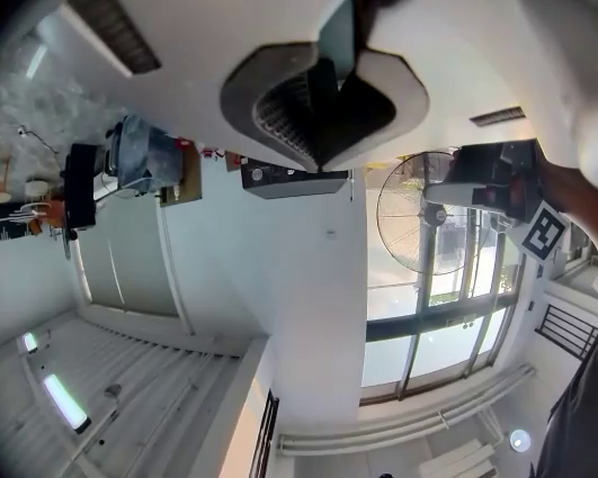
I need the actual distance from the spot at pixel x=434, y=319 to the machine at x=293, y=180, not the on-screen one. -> approximately 2.71 m
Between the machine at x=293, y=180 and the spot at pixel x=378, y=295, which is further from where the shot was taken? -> the spot at pixel x=378, y=295
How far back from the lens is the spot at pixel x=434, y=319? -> approximately 1.92 m
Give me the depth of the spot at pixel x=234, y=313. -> approximately 1.90 m
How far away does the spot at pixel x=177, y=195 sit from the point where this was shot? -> approximately 1.72 m
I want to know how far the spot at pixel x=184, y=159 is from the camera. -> approximately 1.72 m
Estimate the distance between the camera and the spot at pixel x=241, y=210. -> approximately 1.76 m
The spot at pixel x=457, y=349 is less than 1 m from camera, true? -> no
